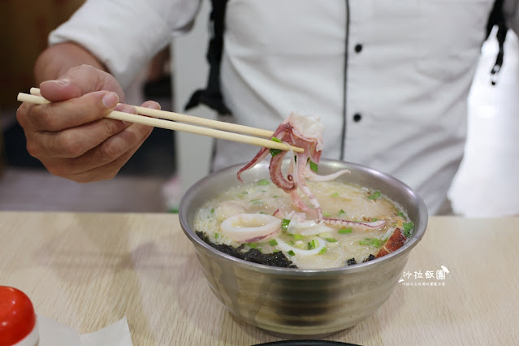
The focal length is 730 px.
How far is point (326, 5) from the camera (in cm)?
69.1
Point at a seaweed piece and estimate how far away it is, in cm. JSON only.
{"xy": [250, 253], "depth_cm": 48.7}
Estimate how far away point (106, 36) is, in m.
0.695
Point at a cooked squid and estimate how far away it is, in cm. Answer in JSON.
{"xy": [299, 161], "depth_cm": 53.8}
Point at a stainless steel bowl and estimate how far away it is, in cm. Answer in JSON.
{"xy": [303, 287], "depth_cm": 45.8}
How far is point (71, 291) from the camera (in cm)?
55.3
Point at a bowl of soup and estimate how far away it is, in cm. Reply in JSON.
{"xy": [303, 249], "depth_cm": 50.6}
